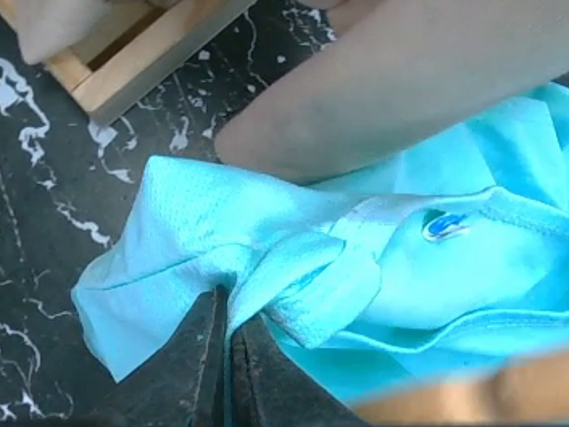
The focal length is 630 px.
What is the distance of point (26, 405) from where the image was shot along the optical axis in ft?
1.22

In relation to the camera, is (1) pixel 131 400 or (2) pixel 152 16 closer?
(1) pixel 131 400

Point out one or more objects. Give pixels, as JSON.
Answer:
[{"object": "t-shirt", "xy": [456, 258]}]

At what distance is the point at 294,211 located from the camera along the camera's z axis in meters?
0.15

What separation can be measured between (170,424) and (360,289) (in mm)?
72

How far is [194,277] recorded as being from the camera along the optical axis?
143 mm

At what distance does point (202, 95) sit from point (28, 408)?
221mm

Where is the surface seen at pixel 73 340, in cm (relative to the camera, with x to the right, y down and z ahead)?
(-13.0, 7.8, 37.8)

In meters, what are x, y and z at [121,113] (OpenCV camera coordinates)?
(-0.101, -0.061, 0.385)

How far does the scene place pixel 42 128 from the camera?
0.38m

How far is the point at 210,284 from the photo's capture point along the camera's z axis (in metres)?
0.14

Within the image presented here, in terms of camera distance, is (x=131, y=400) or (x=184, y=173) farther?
(x=184, y=173)

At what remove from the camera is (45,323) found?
376 mm

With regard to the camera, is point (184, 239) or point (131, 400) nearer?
point (131, 400)

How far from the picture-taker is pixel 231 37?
400mm

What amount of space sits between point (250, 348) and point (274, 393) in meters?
0.02

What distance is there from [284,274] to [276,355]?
0.03 m

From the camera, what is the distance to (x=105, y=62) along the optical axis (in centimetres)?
37.3
